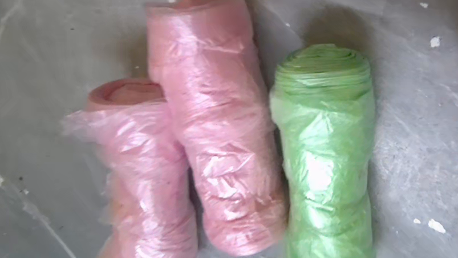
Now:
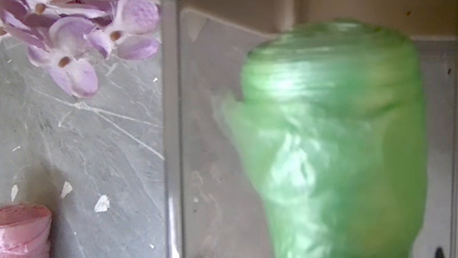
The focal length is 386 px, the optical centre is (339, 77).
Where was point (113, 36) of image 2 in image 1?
out of view
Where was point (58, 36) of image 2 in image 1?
out of view
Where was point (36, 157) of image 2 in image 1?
out of view
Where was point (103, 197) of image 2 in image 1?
out of view
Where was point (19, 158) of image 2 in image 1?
out of view
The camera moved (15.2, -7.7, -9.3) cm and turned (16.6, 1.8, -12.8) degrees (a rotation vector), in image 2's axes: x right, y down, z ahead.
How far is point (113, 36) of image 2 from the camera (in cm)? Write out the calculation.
Match in image 1: out of view, so can't triangulate
Estimated depth ~ 16.7 cm
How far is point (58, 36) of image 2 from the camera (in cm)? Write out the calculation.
Match in image 1: out of view, so can't triangulate
Estimated depth ~ 16.1 cm
